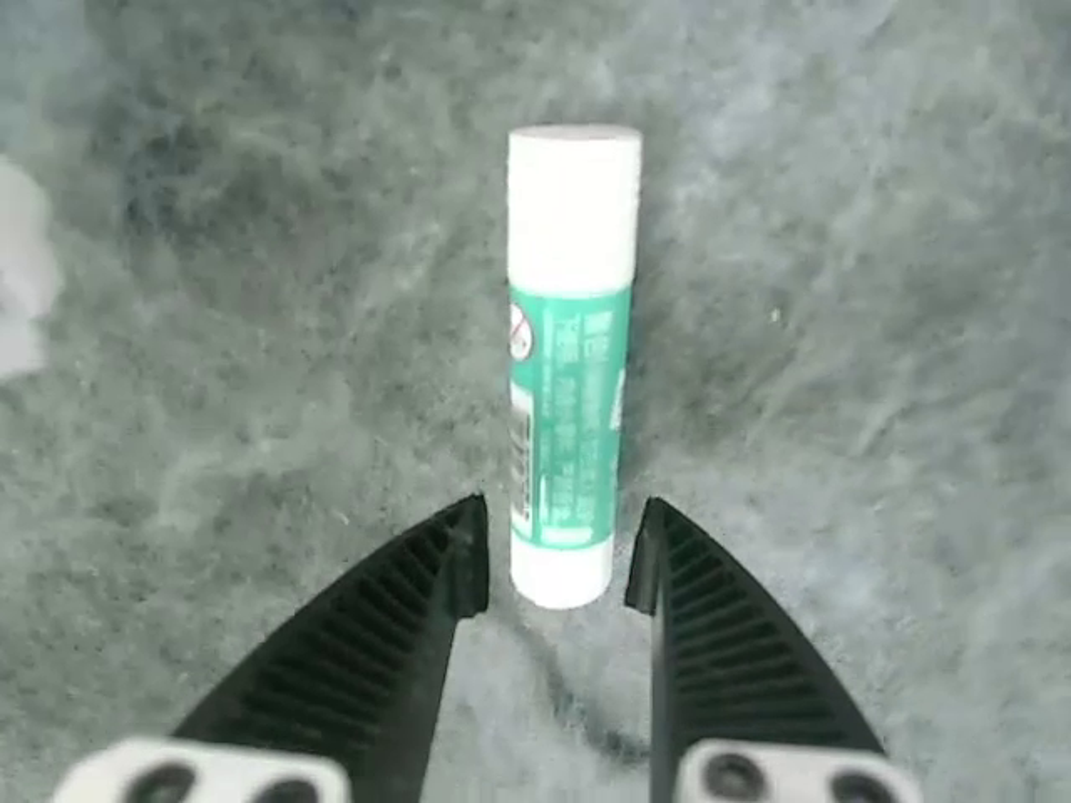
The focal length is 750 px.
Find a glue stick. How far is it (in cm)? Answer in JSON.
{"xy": [573, 335], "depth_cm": 11.9}
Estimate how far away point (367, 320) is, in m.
0.137
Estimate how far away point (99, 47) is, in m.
0.118
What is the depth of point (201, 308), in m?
0.136
